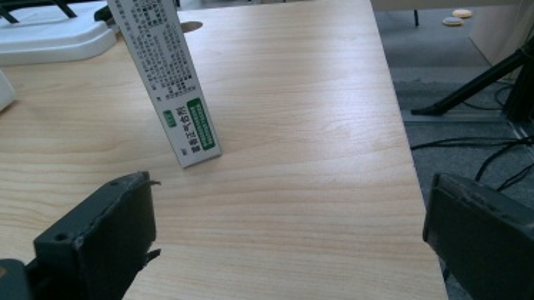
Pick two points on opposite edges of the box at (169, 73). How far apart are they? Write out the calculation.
Physical size ≈ 2.7 cm
Edges: (145, 84), (192, 63)
Size in pixels = √((192 − 145)² + (84 − 63)²) = 51 px
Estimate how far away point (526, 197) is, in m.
0.888
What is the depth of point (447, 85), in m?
1.399
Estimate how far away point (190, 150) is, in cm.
19.4
